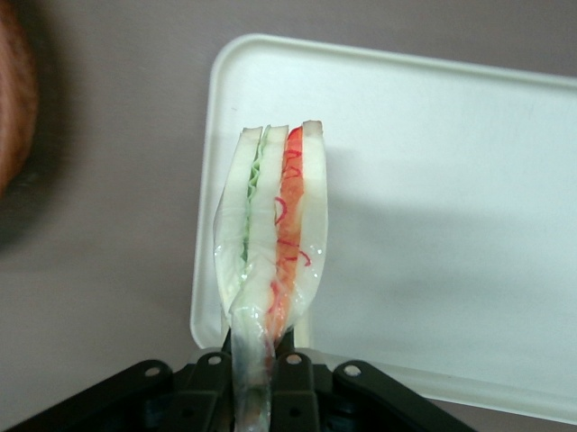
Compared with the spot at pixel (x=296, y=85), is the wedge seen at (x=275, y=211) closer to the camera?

yes

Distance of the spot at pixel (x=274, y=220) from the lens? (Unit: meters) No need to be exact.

0.14 meters

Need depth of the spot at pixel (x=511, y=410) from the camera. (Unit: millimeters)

309 millimeters

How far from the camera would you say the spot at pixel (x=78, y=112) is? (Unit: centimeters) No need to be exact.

28 centimeters

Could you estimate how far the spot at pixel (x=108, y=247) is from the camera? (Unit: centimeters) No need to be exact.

31 centimeters

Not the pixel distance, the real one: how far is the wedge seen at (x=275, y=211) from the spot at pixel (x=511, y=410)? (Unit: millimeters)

315 millimeters

